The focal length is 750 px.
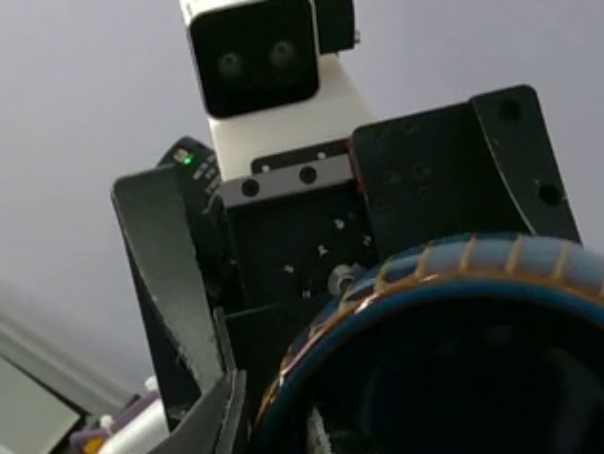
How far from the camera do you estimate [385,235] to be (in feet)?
0.793

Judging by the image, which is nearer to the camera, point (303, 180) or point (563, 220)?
point (563, 220)

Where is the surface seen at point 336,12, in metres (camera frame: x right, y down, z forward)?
(0.011, -0.071, 0.255)

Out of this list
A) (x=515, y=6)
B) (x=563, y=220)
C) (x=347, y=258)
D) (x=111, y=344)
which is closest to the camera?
(x=563, y=220)

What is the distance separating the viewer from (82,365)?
0.833 m

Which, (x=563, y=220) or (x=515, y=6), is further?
(x=515, y=6)

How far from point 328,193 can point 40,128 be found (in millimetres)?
564

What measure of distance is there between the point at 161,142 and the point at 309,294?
508 mm

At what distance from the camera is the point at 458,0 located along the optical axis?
0.632m

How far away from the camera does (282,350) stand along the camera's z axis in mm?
231

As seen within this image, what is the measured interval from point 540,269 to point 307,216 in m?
0.145

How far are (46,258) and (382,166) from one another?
627 millimetres

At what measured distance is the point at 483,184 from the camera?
0.244 metres

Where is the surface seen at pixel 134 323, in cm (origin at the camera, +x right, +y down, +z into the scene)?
(-18.2, 10.5, 80.2)

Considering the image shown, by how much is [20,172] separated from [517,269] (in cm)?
73.1

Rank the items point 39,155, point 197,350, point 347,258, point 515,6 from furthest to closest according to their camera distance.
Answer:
point 39,155
point 515,6
point 347,258
point 197,350

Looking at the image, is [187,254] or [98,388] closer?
[187,254]

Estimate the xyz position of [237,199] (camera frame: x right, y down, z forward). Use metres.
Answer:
(-0.022, -0.009, 0.250)

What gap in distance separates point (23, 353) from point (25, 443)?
262.6 cm

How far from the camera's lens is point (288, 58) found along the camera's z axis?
25.6 cm

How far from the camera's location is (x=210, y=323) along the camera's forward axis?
19.6 centimetres

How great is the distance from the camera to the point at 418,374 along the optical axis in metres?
0.157

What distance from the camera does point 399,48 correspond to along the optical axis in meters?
0.655
